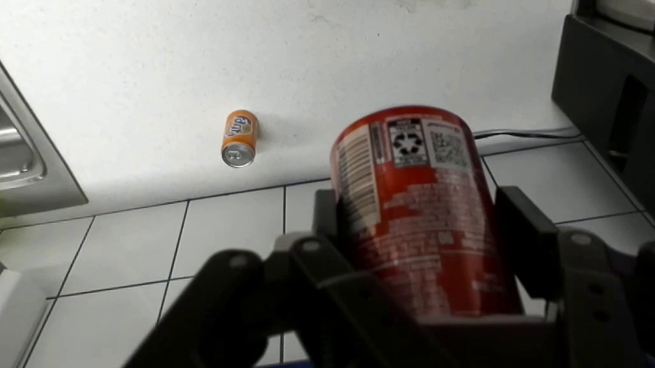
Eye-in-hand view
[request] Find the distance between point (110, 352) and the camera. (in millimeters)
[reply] It's about 732 mm away.
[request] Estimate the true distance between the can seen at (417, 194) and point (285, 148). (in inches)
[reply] Estimated: 30.3 in.
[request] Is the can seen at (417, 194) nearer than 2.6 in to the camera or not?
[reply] no
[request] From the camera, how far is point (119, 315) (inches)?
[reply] Its depth is about 30.8 in.
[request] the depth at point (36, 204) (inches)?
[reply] Approximately 37.5 in.
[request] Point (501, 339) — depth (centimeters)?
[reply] Around 9.1 cm.
